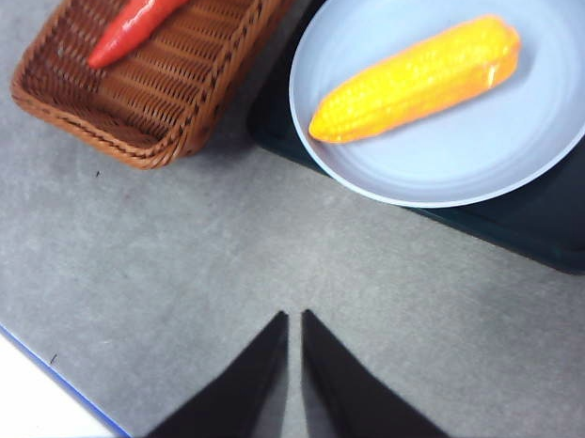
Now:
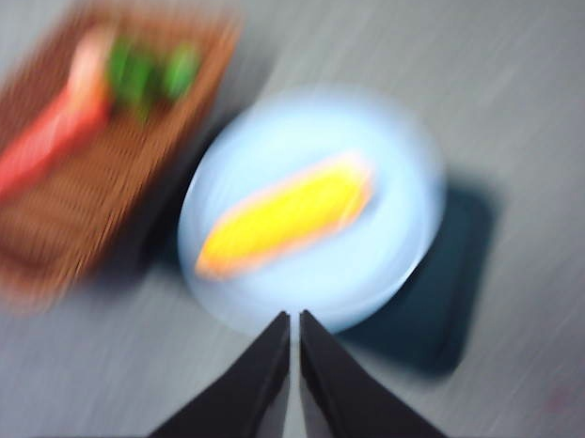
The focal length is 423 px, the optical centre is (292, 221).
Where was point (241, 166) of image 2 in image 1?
[353, 29]
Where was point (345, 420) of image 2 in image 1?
on the gripper
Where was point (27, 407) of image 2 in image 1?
[145, 273]
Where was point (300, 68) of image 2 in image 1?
out of view
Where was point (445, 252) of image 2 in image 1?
out of view
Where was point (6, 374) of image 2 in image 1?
[124, 243]
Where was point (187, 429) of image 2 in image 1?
on the gripper
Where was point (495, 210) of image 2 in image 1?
out of view
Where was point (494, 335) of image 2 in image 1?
out of view
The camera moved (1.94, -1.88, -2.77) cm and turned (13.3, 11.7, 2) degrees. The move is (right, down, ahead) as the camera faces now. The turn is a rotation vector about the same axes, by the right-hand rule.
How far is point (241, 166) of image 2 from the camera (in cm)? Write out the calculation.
In image 1: (353, 29)
Lens distortion: small
Without the rotation = (353, 29) rotated by (-13.3, -11.7, -2) degrees = (260, 139)
Shift in y = 139 − 166 = -27 px
Pixels from centre = 139 − 221 = -82 px
Depth = (focal length × move down − pixels from centre × move ahead) / shift = (423 × (-1.88) − (-82) × (-2.77)) / (-27) = (-795.24 − 227.14) / (-27) = -1022.38 / (-27) = 37.9 cm
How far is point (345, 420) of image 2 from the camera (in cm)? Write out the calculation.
In image 1: it moves with the camera, so can't triangulate
Depth by eye ≈ 6.8 cm
